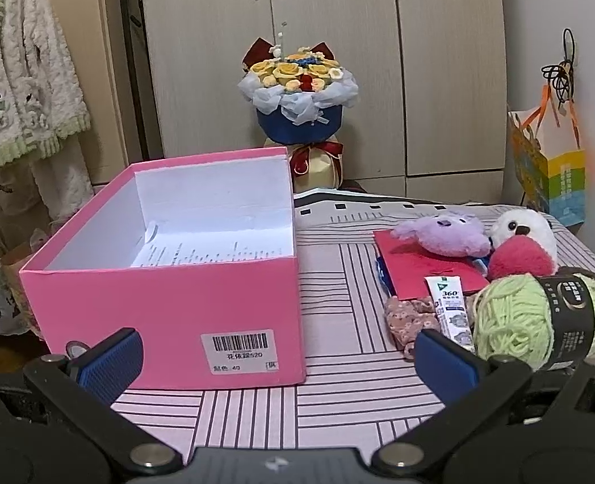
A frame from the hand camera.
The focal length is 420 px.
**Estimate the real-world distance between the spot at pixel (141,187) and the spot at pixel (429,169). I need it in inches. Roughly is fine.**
Roughly 37 inches.

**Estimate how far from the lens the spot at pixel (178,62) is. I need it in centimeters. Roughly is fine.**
It's roughly 107 centimeters from the lens.

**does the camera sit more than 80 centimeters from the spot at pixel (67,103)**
Yes.

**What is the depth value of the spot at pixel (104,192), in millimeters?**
The spot at pixel (104,192) sits about 426 millimeters away.

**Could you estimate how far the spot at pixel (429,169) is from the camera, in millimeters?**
Looks like 1235 millimeters.

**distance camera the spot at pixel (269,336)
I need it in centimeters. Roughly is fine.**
That's 28 centimeters.

